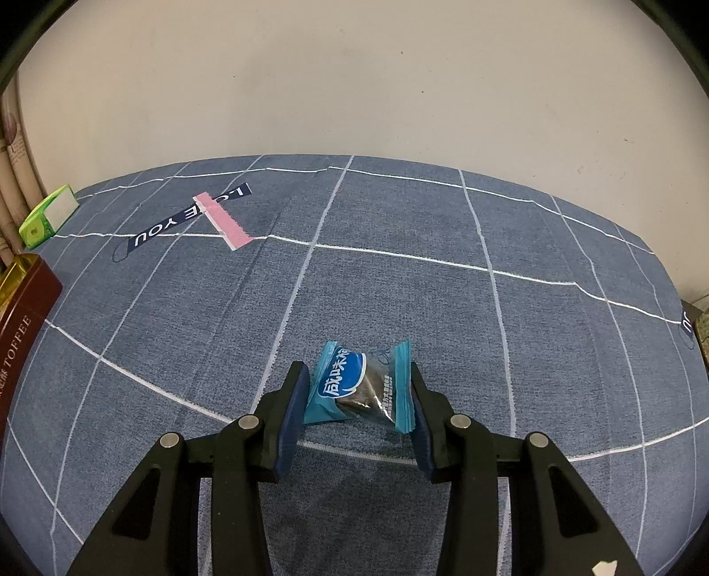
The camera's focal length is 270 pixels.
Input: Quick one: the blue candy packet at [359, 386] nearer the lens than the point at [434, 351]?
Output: Yes
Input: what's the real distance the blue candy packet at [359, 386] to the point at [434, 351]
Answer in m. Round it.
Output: Somewhere around 0.05 meters.
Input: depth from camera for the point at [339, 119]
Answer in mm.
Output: It's 262 millimeters away.
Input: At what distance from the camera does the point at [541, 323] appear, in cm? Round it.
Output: Looks like 14 centimeters.
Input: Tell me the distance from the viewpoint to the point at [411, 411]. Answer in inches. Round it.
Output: It's roughly 4 inches from the lens.
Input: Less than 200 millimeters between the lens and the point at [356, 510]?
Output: Yes
